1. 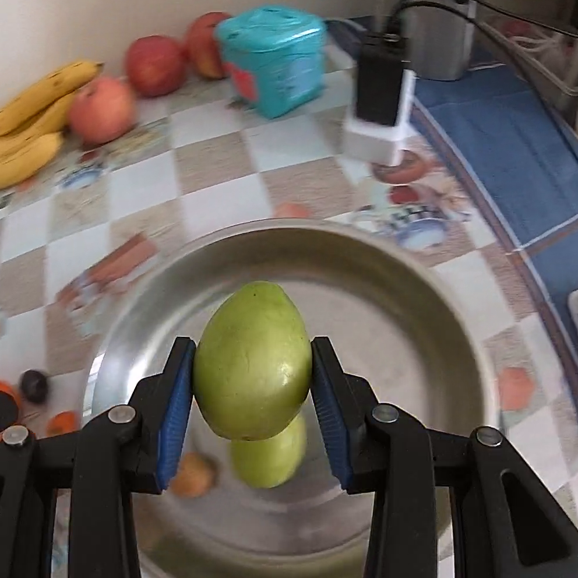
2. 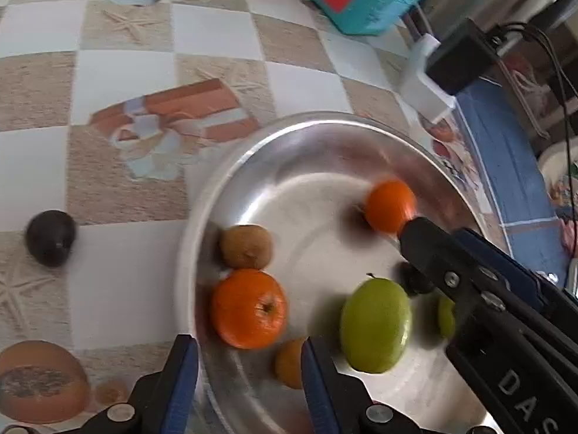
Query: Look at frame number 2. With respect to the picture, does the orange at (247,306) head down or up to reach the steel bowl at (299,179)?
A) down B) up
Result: B
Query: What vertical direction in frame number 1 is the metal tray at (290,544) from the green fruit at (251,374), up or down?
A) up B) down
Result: B
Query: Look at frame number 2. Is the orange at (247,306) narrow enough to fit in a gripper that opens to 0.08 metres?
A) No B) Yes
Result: B
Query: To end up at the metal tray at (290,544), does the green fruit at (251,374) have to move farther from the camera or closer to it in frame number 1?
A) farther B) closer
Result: A
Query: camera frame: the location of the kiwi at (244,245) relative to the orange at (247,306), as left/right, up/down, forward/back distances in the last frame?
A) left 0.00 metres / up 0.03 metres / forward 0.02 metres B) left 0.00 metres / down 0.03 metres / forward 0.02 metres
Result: A
